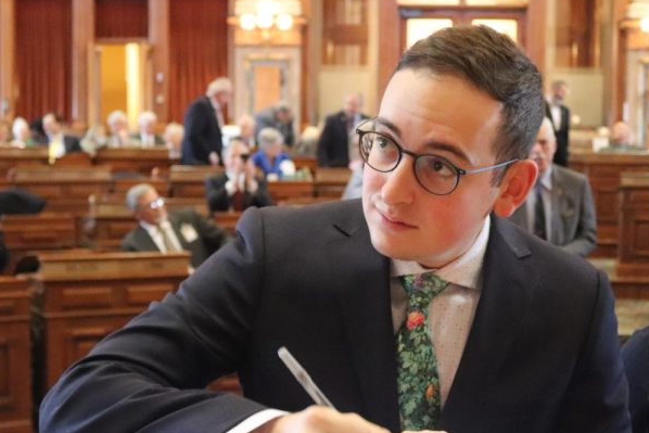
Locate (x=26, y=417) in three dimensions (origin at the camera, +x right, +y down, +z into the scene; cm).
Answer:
(-154, 104, 579)

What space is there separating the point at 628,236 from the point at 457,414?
7.96m

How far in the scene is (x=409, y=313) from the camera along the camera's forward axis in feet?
5.82

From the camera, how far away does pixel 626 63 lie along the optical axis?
16.3m

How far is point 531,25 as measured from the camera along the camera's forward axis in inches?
672

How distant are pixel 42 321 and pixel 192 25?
12183 millimetres

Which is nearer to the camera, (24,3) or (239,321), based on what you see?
(239,321)

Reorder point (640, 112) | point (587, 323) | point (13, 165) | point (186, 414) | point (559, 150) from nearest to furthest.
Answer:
point (186, 414)
point (587, 323)
point (559, 150)
point (13, 165)
point (640, 112)

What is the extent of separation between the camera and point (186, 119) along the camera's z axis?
11003 mm

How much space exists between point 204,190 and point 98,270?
4.52m

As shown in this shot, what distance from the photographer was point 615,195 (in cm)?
1174

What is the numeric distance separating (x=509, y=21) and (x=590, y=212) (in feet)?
39.8

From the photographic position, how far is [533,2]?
55.3 ft

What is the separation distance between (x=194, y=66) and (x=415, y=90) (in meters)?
16.3

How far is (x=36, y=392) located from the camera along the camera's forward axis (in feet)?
19.7

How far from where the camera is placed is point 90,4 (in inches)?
688

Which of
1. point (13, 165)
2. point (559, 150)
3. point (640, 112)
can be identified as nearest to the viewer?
point (559, 150)

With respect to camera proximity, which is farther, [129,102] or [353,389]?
[129,102]

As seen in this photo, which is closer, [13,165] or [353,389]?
[353,389]

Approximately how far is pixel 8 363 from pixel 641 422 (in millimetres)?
4148

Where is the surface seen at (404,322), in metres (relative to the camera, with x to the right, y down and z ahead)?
(0.13, 0.17, 1.78)

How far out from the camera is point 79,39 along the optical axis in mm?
17558

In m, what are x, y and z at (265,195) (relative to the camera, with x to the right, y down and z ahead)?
(-0.47, -0.17, 9.00)
